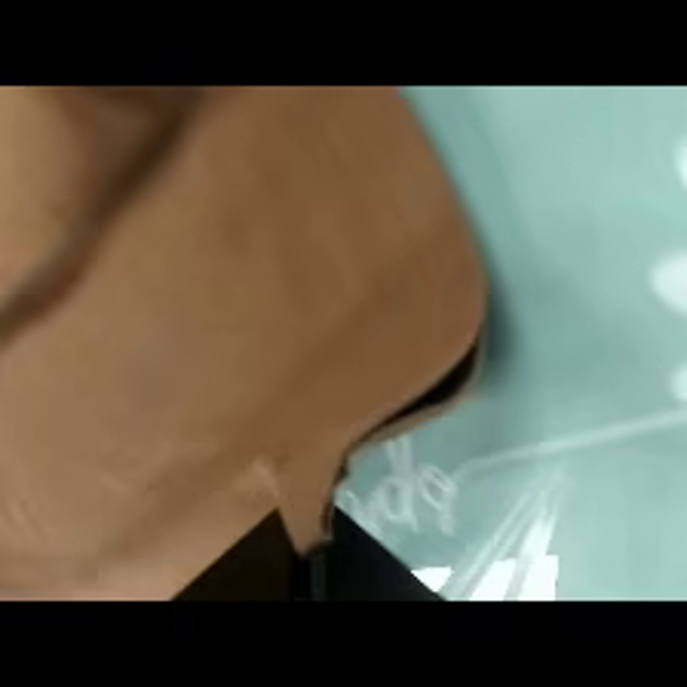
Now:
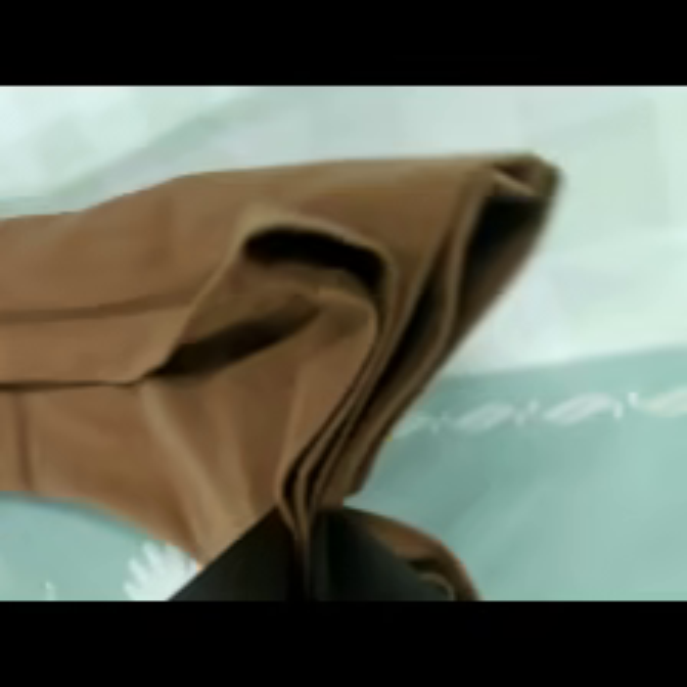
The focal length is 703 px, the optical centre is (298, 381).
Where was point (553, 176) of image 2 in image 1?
out of view
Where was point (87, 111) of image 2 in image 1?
out of view
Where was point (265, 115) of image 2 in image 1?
out of view
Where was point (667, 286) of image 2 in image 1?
out of view
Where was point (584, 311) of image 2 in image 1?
out of view
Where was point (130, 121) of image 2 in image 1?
out of view
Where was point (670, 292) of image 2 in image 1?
out of view
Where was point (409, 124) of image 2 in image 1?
out of view
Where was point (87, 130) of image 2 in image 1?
out of view
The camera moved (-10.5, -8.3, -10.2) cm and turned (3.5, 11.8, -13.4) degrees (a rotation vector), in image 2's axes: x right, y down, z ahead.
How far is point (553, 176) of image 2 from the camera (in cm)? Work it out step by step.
In image 1: out of view, so can't triangulate
Depth ≈ 24.2 cm
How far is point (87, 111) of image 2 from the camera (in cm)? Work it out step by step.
In image 1: out of view, so can't triangulate
Depth ≈ 35.1 cm
